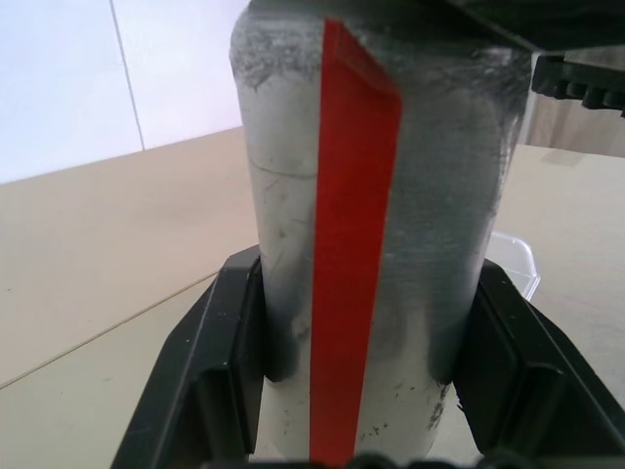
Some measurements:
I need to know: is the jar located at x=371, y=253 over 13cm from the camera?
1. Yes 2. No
2
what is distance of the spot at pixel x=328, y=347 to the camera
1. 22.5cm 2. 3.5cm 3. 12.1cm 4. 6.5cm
4
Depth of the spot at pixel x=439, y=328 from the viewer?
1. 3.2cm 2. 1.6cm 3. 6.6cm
3
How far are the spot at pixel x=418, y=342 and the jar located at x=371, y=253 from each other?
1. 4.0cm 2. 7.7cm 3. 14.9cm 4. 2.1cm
4
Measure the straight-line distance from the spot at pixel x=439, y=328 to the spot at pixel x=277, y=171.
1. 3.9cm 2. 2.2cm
1
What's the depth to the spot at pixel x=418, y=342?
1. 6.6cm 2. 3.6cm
1
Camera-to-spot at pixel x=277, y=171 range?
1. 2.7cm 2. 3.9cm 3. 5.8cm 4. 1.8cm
3
